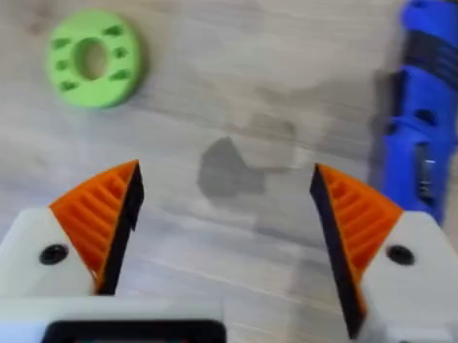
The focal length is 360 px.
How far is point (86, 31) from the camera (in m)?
0.338
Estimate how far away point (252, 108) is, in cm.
33.5
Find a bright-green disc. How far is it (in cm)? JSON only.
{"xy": [94, 25], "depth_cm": 33.7}
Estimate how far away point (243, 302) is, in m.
0.353
